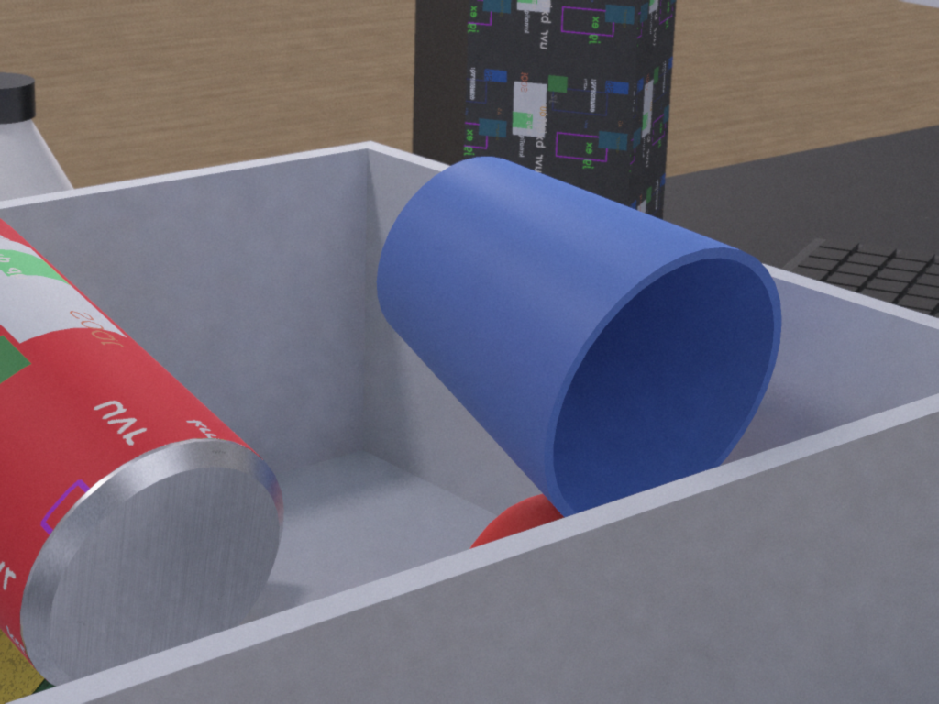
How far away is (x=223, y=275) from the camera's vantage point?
71.5 centimetres

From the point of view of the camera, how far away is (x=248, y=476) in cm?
44.4

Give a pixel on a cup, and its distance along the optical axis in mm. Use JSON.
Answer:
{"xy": [537, 302], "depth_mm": 525}

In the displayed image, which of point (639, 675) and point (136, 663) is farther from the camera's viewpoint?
point (639, 675)

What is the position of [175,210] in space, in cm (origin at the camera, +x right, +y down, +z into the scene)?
(-9.9, -4.8, 69.4)

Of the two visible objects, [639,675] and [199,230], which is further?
[199,230]

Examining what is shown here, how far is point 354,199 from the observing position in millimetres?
745

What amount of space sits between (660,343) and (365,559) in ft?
0.499

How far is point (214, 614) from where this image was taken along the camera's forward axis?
460mm

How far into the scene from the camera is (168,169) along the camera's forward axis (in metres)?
3.772

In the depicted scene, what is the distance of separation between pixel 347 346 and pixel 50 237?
0.446ft

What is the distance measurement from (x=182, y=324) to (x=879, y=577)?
293mm

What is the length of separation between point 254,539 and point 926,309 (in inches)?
21.06

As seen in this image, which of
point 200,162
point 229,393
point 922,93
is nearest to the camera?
point 229,393

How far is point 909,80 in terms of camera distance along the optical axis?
187.81 inches

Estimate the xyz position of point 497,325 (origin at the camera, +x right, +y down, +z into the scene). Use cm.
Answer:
(0.7, -0.7, 53.3)

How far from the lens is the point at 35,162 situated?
29.59 inches

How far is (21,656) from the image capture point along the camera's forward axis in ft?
1.648
